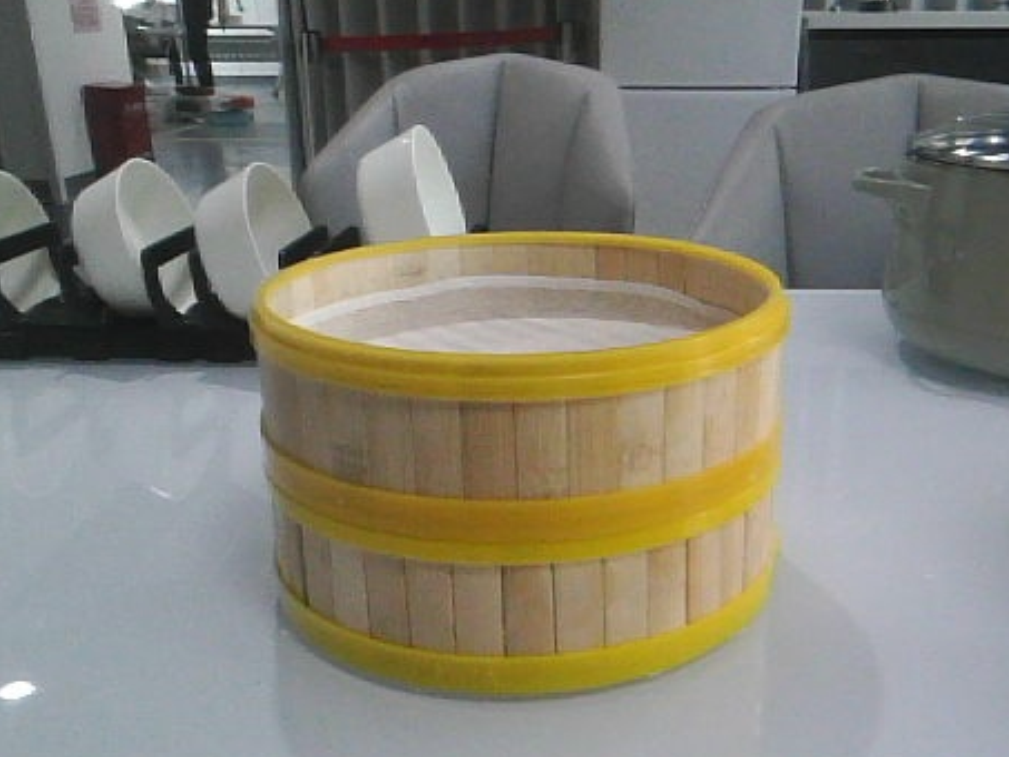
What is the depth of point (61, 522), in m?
0.549
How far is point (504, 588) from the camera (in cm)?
38.5
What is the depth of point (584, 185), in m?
1.472
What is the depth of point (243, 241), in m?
0.729
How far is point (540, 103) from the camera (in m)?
1.547
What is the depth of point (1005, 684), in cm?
41.3
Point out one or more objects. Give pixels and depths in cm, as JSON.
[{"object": "black bowl rack", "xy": [32, 310], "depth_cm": 84.3}]
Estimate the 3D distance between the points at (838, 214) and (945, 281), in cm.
41.2
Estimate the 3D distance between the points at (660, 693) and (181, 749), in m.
0.171
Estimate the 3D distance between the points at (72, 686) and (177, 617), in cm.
5.6
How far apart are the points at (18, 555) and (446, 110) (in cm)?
122.0
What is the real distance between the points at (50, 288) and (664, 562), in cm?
66.9
